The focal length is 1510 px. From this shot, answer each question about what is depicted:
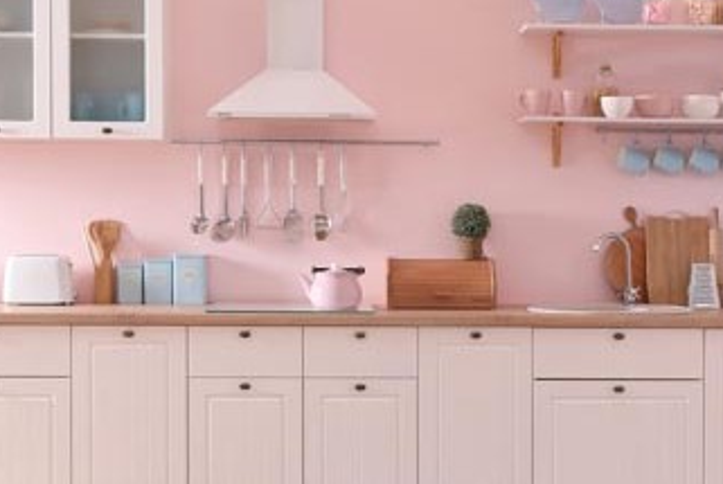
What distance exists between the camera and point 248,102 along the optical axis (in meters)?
4.89

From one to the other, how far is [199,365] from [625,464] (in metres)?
1.36

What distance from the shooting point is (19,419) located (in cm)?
468

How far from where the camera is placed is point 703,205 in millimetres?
5246

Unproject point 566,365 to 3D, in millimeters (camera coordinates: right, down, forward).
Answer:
(636, 384, 4708)

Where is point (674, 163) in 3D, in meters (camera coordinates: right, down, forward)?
(1.07, -0.27, 5.18)

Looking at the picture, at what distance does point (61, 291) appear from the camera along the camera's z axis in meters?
4.93

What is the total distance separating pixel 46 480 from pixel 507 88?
6.62 feet

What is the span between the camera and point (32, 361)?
469 centimetres

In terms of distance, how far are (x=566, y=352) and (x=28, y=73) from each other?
194 centimetres

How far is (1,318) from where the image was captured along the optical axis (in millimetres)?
4641

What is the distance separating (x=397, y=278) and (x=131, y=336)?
0.90 metres

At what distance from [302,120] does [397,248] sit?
0.55 meters

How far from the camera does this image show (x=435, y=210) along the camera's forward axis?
17.1ft

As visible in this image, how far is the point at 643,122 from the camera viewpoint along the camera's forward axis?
5.00m

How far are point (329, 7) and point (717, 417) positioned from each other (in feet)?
6.15

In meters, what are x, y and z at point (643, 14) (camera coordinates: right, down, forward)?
(0.95, -0.77, 5.08)

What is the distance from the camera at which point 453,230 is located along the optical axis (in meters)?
5.11
